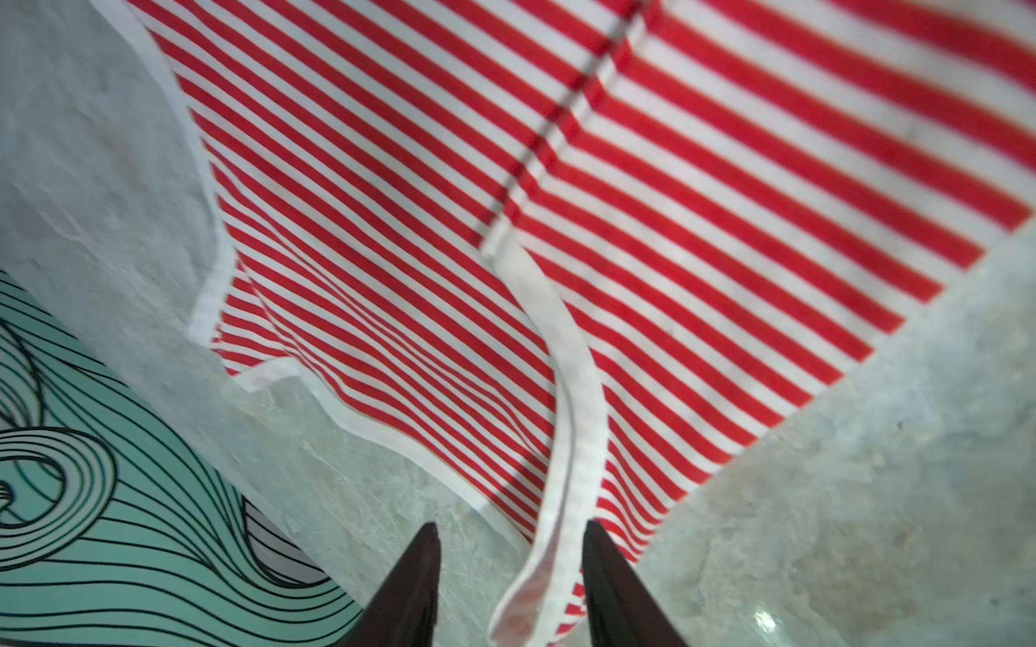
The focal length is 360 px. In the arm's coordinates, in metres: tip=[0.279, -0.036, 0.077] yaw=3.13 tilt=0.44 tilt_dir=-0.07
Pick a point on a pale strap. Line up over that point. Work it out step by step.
Pale strap: at (565, 403)
Spot straight below the gripper: (574, 401)
Offset right in the picture ≈ -0.004 m
Offset up in the picture ≈ -0.002 m
Picture right, in the arm's axes = (cos(yaw), sin(yaw)) = (cos(3.13), sin(3.13)) = (-1.000, 0.012)
Picture up, in the arm's axes = (-sin(yaw), cos(yaw)) = (-0.012, -1.000)
Move = offset right × picture right + offset up × picture up = -0.004 × (-1.000, 0.012) + (-0.002) × (-0.012, -1.000) = (0.004, 0.002) m
New position = tip + move = (0.279, -0.036) + (0.004, 0.002) = (0.283, -0.034) m
Length of the move = √(0.004² + 0.002²) = 0.004 m
Lined up before moving (within 0.02 m)? 0.004 < 0.02, so yes
